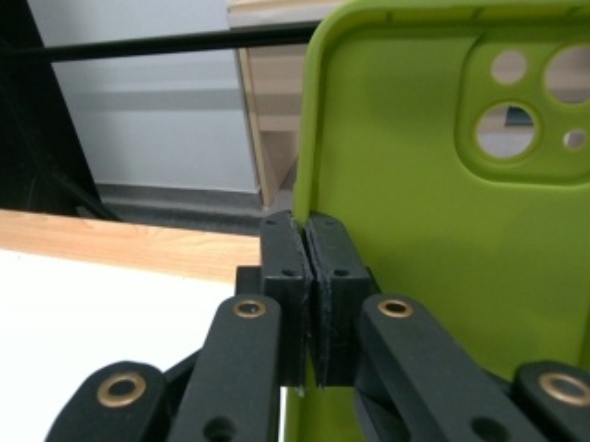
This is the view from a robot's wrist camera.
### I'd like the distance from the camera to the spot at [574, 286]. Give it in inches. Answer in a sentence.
From the lens, the spot at [574, 286] is about 4.5 inches away.

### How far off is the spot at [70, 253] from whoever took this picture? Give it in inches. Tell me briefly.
The depth of the spot at [70, 253] is 17.6 inches.

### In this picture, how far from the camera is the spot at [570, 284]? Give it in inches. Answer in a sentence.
Looking through the camera, the spot at [570, 284] is about 4.5 inches away.

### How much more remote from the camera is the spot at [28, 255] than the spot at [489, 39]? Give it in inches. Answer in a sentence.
With the spot at [489, 39] set to zero depth, the spot at [28, 255] sits at 12.4 inches.

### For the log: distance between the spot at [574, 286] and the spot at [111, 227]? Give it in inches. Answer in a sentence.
The actual distance between the spot at [574, 286] and the spot at [111, 227] is close to 19.0 inches.

